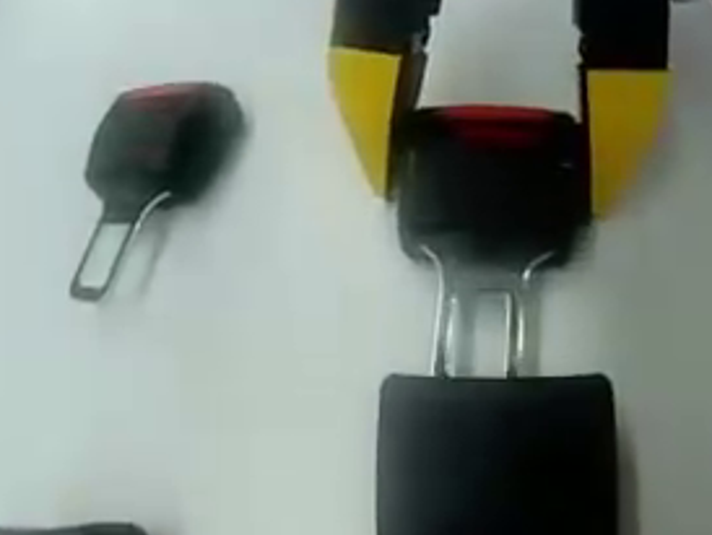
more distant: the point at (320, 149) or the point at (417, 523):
The point at (320, 149)
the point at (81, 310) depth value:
175 mm
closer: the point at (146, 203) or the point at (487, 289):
The point at (487, 289)
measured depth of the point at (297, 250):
165 mm
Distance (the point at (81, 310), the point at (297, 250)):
81 mm
